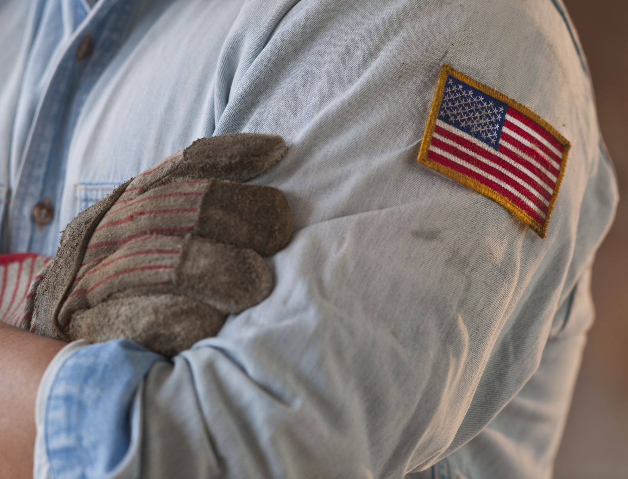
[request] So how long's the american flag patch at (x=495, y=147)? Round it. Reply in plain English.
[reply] Roughly 4 inches at its longest.
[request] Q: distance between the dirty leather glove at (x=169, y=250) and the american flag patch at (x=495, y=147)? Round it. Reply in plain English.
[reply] roughly 8 inches
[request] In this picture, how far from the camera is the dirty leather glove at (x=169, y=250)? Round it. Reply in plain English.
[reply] 14 inches from the camera.
